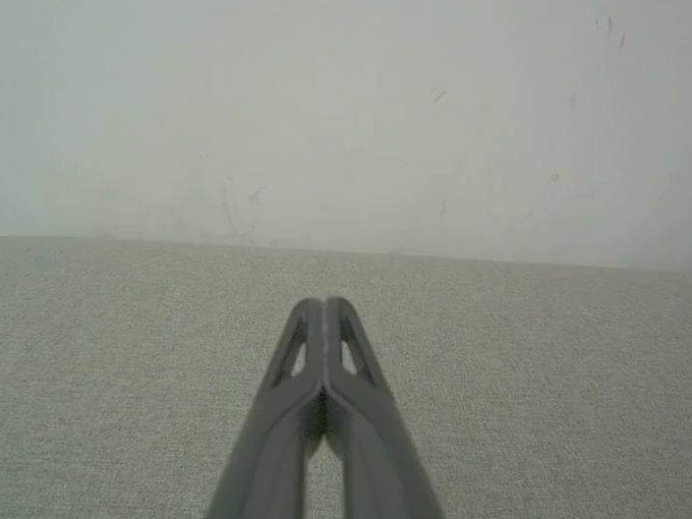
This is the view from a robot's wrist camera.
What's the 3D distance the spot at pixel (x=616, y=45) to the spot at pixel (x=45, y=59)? 60.5 cm
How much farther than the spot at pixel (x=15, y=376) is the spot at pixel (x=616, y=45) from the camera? 21.8 cm
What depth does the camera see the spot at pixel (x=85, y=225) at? 60.7 cm
